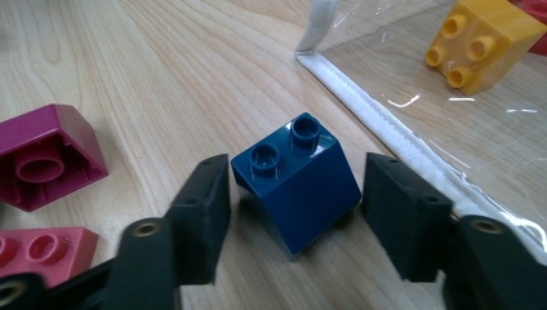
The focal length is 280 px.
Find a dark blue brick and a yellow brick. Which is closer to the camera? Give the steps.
Dark blue brick: at (298, 189), depth ≈ 7.7 cm
Yellow brick: at (489, 34), depth ≈ 11.5 cm
Compare the depths: 7.7 < 11.5
Answer: dark blue brick
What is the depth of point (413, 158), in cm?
11.3
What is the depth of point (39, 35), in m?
0.165
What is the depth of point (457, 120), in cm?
12.9
